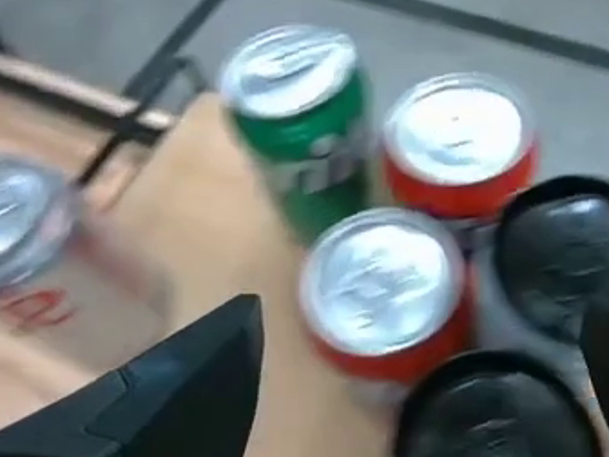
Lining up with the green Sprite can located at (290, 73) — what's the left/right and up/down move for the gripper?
That's 0.051 metres left and 0.027 metres up.

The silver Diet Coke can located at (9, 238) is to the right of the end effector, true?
no

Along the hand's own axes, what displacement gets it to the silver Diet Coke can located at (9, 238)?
Move 0.157 metres left, 0.030 metres down and 0.117 metres forward.

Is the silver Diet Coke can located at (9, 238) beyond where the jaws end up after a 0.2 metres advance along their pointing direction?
no

